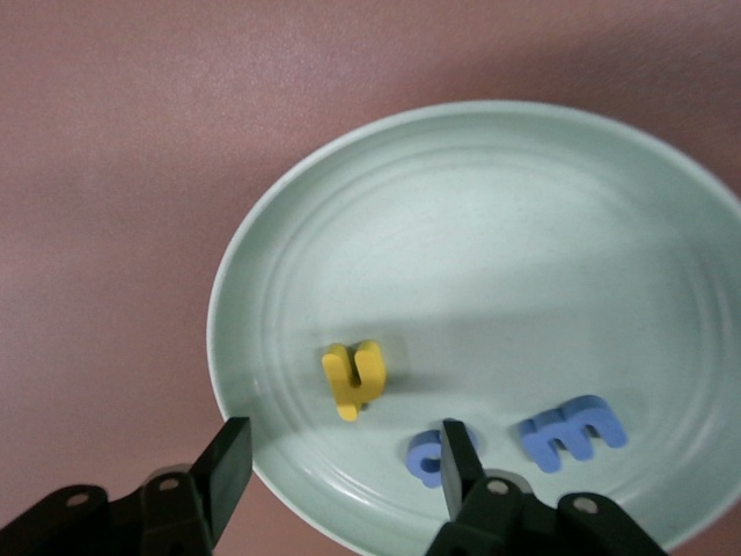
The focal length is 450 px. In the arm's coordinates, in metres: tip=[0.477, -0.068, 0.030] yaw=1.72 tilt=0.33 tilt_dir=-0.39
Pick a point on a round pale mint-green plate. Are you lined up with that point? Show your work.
Round pale mint-green plate: pixel (534, 257)
Going straight down, the gripper lands at: (360, 407)
Offset right in the image ~ 0.065 m
Offset up in the image ~ 0.066 m
Image right, in the arm's axes = (cos(yaw), sin(yaw)) = (cos(1.72), sin(1.72)) = (-0.149, 0.989)
Image up, in the arm's axes = (-sin(yaw), cos(yaw)) = (-0.989, -0.149)
Move = offset right * image right + offset up * image up = 0.065 * (-0.149, 0.989) + 0.066 * (-0.989, -0.149) = (-0.075, 0.054) m
New position = tip + move = (0.477, -0.068) + (-0.075, 0.054) = (0.402, -0.014) m
Distance to move = sqrt((-0.075)**2 + 0.054**2) = 0.092 m
Lined up (within 0.02 m)? 0.092 >= 0.02, so no
